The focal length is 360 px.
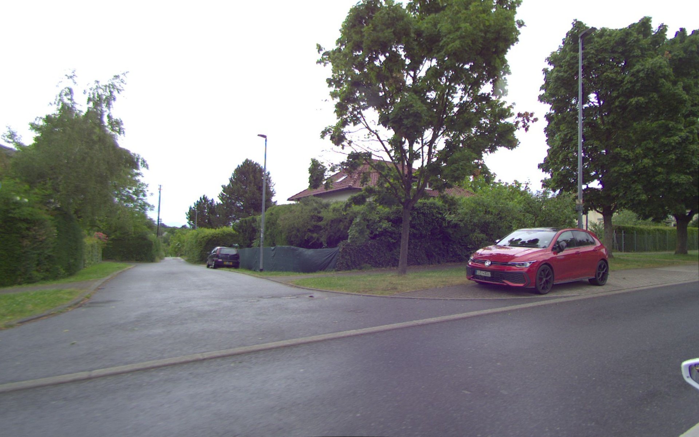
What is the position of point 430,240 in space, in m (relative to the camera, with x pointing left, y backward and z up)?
(-3.76, -17.10, -0.90)

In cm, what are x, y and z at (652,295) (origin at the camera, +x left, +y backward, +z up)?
(-655, -783, -157)

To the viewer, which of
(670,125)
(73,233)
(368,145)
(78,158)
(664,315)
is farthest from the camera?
(73,233)

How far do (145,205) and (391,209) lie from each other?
110 feet

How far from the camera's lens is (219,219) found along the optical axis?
173ft

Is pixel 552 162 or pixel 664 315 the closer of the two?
pixel 664 315

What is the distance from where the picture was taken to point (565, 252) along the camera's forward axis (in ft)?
27.7

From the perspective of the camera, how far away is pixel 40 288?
26.8ft

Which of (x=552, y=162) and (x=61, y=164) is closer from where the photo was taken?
(x=61, y=164)

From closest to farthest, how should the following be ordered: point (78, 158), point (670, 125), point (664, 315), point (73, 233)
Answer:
point (664, 315), point (78, 158), point (670, 125), point (73, 233)

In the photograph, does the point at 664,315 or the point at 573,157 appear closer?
the point at 664,315

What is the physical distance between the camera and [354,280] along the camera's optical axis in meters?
9.93

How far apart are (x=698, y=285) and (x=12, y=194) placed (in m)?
20.1

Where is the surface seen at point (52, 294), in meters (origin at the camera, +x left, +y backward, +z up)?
(6.31, -7.54, -1.47)

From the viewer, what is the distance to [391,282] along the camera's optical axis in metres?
9.38

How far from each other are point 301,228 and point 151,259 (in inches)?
1058

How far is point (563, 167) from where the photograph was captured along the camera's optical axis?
56.1 feet

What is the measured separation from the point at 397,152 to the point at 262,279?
5.77 meters

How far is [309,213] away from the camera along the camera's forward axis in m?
17.8

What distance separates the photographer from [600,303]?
700cm

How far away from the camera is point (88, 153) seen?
13.7 metres

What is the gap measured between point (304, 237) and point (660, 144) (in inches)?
626

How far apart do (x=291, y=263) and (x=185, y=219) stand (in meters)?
43.7
